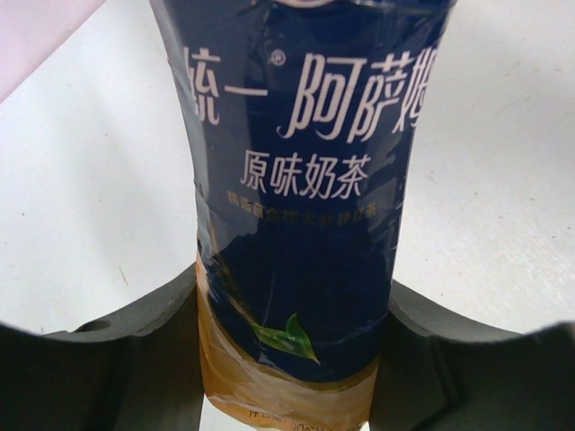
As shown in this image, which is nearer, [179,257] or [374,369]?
[374,369]

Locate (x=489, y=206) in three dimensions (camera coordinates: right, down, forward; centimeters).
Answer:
(16.8, -1.0, 29.6)

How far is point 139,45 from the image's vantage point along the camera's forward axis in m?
0.47

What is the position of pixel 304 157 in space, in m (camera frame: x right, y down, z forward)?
(0.002, -0.011, 0.061)

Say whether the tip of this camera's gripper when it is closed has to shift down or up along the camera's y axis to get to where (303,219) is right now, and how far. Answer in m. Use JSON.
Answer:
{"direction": "up", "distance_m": 0.017}

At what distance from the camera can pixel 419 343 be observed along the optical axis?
66 mm

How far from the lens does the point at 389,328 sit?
8.5 cm

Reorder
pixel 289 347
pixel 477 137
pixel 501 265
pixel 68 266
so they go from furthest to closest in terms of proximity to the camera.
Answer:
pixel 68 266, pixel 477 137, pixel 501 265, pixel 289 347

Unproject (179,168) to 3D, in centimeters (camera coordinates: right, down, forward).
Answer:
(-13.1, -5.9, 41.1)

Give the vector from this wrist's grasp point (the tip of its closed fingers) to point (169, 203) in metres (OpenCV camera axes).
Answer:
(-0.139, -0.035, 0.257)

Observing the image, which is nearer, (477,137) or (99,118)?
(477,137)

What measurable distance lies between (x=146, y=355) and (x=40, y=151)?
55.9 cm

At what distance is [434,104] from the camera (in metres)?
0.33

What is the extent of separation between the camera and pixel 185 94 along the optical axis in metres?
0.06

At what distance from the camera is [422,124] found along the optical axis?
327mm

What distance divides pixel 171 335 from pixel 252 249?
31mm

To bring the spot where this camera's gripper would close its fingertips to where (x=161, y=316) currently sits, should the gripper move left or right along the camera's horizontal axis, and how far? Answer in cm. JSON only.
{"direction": "left", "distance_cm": 2.9}

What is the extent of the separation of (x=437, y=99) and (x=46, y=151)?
51.6cm

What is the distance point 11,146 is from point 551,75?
0.68 metres

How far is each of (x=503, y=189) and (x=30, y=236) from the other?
0.56 meters

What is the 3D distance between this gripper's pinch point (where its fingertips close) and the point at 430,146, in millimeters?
231

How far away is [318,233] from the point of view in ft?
0.22

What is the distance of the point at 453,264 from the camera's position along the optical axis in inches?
11.65

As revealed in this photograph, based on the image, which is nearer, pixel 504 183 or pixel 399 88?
pixel 399 88

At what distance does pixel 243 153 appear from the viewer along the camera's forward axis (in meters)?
0.06

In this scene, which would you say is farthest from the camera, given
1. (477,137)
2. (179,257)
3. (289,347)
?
(179,257)
